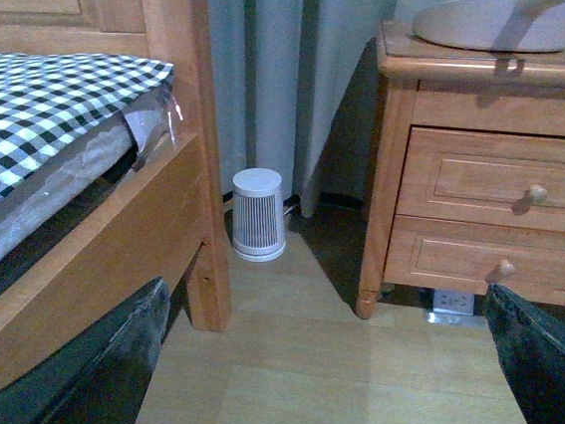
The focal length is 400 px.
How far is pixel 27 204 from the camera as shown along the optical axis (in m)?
0.28

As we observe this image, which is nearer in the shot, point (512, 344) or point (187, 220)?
point (512, 344)

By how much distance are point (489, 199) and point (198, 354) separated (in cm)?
54.6

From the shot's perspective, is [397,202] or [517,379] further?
[397,202]

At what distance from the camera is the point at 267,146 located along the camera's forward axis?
0.92 meters

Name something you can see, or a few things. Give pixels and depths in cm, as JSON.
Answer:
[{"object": "dustpan", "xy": [500, 23], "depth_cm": 49.0}, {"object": "small white ribbed bin", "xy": [258, 214], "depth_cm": 87.9}]

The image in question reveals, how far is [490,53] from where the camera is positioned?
0.51 m

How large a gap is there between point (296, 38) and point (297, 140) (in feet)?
0.74

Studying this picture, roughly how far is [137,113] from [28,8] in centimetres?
21.6

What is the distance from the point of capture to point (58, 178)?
30.4cm

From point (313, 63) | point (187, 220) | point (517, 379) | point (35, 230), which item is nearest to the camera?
point (517, 379)

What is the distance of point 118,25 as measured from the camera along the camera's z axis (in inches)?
18.25

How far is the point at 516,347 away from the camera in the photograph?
0.287ft

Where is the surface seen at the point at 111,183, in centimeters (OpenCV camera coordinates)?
(-16.0, -2.7, 37.4)

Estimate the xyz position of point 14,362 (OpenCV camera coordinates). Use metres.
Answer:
(-0.159, 0.090, 0.238)

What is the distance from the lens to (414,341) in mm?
730

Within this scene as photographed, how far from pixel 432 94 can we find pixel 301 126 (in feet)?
1.42

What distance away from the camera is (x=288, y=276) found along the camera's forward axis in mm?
891
